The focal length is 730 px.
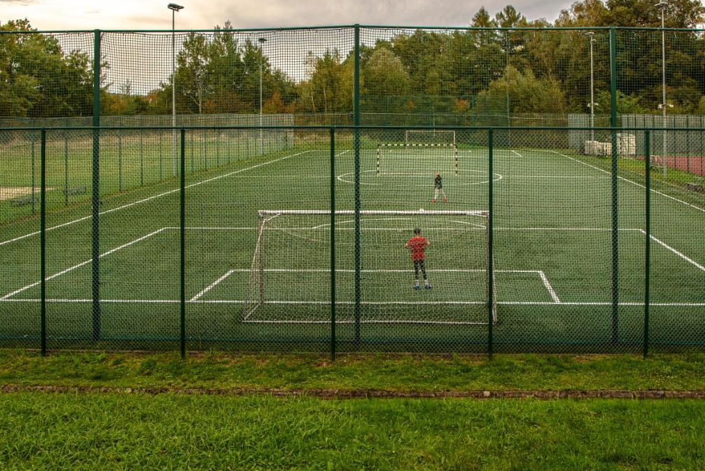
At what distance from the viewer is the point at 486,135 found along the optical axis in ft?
45.8

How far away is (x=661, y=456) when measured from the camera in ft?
20.5

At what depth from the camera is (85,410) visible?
24.0ft

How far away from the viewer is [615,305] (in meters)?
9.78

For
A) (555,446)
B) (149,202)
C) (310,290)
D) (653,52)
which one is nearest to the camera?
(555,446)

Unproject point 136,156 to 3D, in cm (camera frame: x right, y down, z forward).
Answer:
(-719, -265, 2428)

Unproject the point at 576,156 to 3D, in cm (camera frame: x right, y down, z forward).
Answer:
(386, -137, 1238)

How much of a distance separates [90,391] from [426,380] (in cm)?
378

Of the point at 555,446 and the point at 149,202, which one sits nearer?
the point at 555,446

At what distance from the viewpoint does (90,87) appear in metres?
10.6

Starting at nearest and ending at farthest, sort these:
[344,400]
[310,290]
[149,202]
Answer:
[344,400]
[310,290]
[149,202]

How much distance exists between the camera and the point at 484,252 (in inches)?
607

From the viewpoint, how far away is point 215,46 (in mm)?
10396

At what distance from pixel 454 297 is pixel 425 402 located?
4605 millimetres

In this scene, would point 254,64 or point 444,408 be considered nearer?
point 444,408

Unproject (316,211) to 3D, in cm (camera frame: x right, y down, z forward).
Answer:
(-54, -36, 1088)

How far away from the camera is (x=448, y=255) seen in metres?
15.3

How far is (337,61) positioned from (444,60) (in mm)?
1544

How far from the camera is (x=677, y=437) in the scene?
6.59 m

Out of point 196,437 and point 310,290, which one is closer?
point 196,437

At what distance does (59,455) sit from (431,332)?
551 cm

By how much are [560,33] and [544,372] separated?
15.9 ft

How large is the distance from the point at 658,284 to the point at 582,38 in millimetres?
5163
